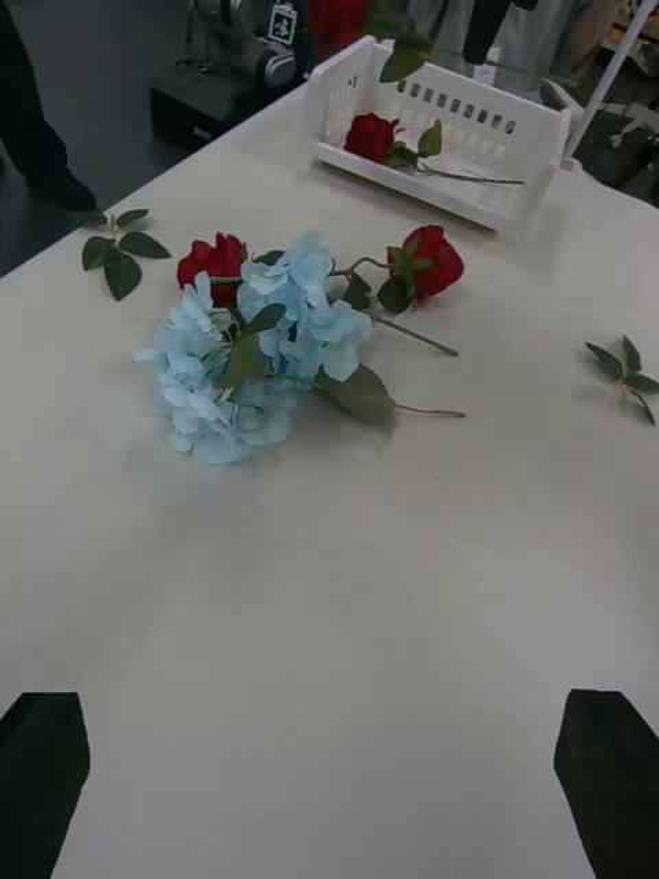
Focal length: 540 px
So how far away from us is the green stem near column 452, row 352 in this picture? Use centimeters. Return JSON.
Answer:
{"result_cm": 61.6}
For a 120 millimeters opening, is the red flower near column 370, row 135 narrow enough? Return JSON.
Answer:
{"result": true}
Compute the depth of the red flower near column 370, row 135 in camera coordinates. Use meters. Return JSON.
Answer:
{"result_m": 0.782}
